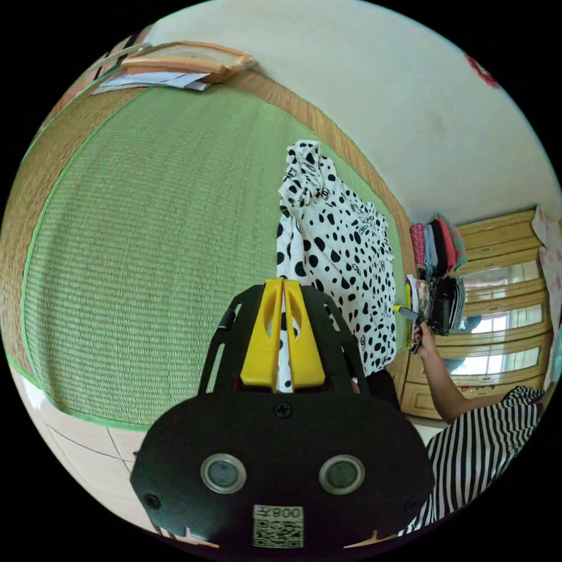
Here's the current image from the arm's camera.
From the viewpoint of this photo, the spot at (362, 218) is 0.47 m away.
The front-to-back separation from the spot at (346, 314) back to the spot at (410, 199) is 0.54 m.
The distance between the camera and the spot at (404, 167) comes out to 0.64 m.
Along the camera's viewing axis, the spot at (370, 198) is 0.55 m out.
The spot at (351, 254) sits 0.39 m from the camera.
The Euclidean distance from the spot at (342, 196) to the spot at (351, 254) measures 0.17 m.
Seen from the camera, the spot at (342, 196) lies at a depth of 0.40 m.
